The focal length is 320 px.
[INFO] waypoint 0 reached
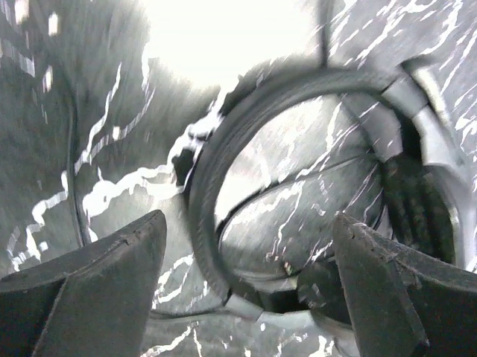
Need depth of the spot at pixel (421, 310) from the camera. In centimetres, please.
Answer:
Roughly 7.0 centimeters.
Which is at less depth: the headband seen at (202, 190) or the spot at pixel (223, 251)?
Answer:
The headband seen at (202, 190).
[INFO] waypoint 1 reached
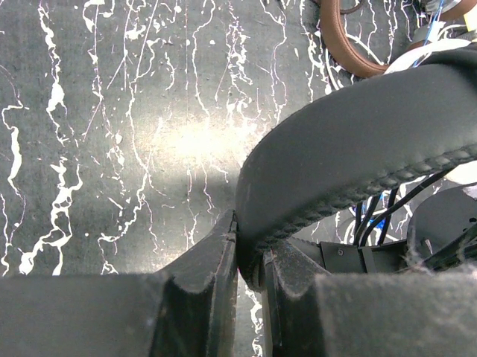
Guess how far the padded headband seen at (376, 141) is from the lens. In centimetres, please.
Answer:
Roughly 7.7 centimeters.
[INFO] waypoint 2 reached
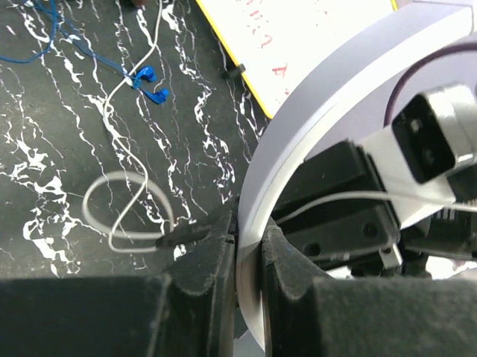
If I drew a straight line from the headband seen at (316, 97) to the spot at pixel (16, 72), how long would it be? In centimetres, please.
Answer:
Roughly 38.8 centimeters.
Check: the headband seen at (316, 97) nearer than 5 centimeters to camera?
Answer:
No.
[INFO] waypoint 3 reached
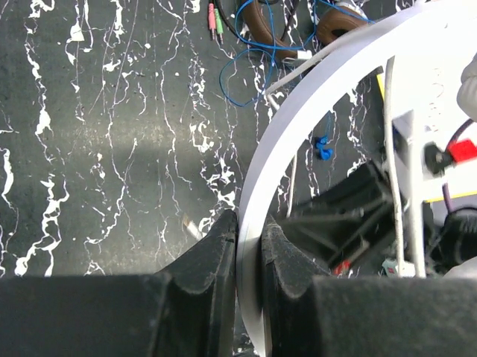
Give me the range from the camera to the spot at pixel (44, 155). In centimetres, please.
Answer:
Roughly 37.1 centimeters.
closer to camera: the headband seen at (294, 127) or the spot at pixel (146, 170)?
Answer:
The headband seen at (294, 127).
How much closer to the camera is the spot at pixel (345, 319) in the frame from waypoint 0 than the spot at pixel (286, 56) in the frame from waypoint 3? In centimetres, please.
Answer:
29.4 centimeters.
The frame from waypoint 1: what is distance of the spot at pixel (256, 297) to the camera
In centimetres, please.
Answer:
Roughly 37.6 centimeters.
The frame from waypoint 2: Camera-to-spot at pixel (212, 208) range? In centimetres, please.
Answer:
Roughly 54.9 centimeters.
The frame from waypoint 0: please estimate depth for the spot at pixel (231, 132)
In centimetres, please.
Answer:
Roughly 16.9 centimeters.
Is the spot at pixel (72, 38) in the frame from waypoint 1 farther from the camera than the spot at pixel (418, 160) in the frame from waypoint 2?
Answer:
Yes.
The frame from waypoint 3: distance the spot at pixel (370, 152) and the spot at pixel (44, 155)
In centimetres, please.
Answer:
Roughly 52.6 centimeters.
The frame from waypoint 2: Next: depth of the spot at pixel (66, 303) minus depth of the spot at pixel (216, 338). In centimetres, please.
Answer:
Roughly -3.5 centimeters.
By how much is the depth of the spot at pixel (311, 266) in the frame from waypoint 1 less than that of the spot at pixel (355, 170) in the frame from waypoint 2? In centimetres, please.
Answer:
9.3 centimeters.
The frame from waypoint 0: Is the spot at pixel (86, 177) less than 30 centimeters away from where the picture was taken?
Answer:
Yes.
